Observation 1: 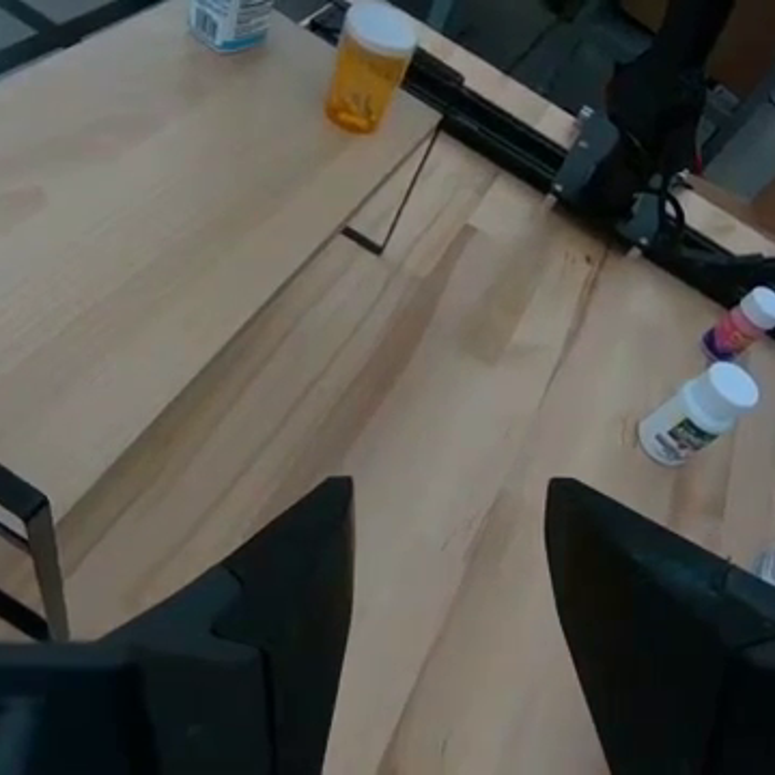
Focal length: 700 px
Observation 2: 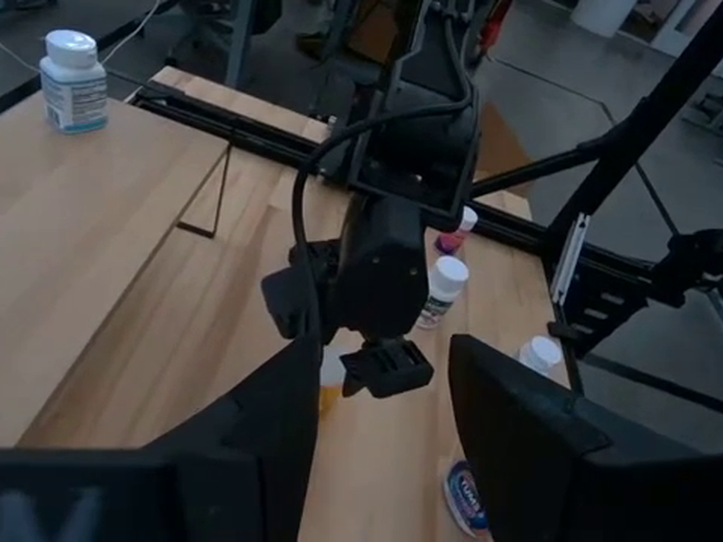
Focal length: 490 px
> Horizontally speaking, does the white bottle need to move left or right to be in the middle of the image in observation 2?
Right.
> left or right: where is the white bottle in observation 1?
Right.
